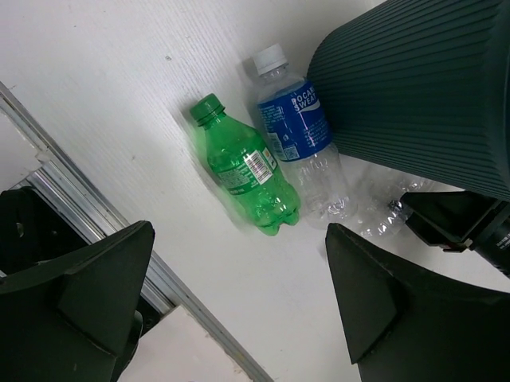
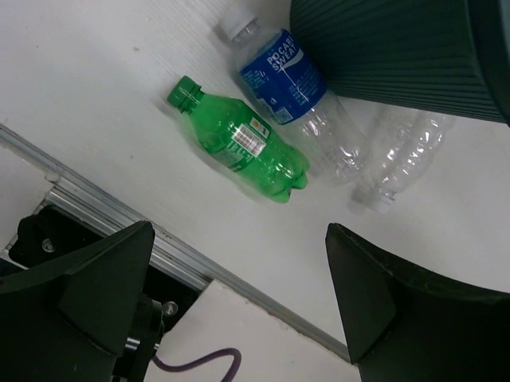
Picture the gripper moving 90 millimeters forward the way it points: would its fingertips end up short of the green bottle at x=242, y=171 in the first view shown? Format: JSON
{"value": true}
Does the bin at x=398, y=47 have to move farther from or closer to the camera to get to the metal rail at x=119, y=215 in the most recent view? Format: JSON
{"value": "farther"}
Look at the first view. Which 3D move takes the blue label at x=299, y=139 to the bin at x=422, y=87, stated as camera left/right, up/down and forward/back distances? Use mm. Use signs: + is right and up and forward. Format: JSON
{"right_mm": 70, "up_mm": 19, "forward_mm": -104}
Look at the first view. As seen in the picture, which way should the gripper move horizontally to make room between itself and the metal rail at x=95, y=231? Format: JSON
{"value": "right"}
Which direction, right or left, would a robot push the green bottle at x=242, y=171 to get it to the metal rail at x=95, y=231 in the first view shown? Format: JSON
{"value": "left"}
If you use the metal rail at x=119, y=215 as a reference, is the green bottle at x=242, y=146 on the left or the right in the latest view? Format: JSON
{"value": "right"}
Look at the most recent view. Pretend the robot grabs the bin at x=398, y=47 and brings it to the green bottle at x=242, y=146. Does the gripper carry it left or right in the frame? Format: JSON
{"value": "left"}
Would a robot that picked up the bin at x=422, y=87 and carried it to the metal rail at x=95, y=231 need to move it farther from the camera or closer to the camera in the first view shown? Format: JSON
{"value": "farther"}
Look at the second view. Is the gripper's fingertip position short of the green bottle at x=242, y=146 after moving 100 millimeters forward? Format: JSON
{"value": true}
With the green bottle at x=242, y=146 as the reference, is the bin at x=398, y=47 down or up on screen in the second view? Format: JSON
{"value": "up"}
